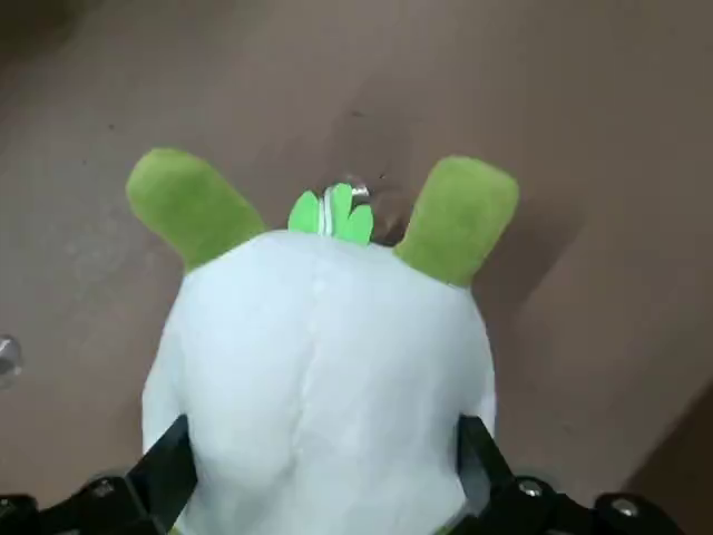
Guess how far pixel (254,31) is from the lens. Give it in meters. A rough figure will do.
0.22
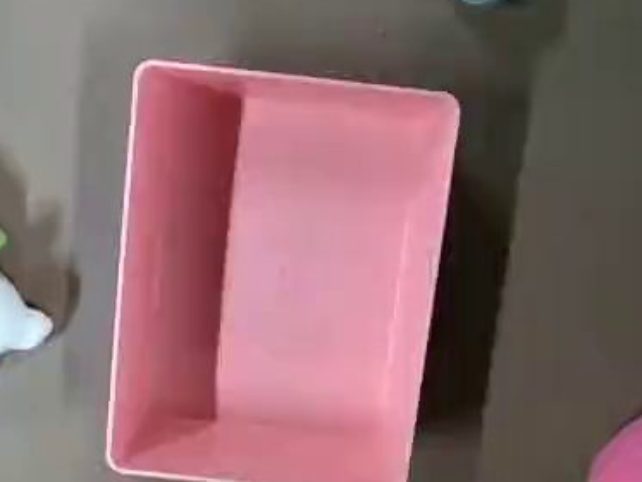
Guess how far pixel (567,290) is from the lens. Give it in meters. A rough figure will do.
0.61
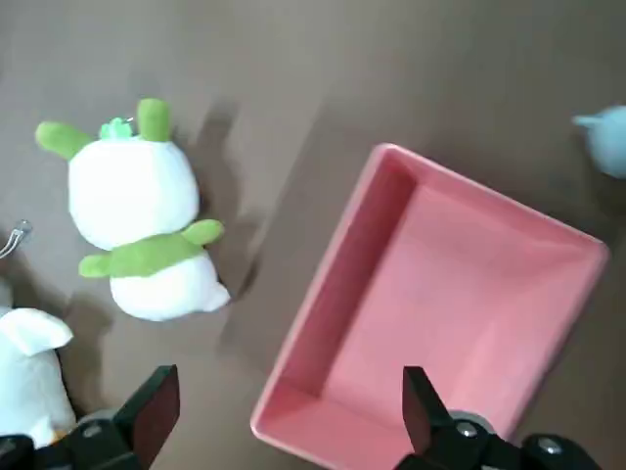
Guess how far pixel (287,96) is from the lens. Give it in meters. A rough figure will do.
0.44
